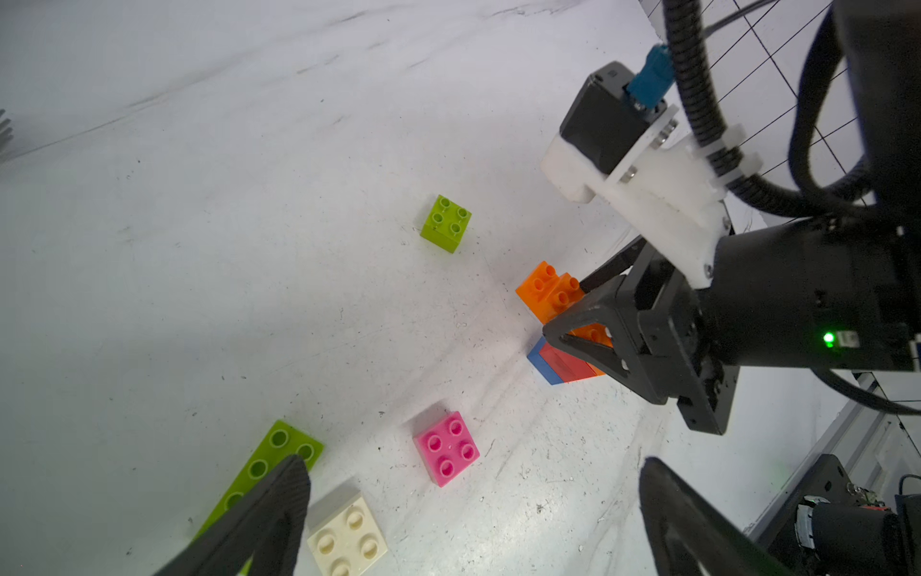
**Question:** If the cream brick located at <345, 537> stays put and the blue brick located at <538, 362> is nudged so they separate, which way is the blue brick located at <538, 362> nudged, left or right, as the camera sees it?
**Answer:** right

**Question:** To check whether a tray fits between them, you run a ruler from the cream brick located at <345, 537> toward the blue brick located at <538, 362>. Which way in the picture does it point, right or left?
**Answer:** right

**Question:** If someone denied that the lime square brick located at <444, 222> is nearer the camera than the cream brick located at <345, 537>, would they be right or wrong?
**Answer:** right

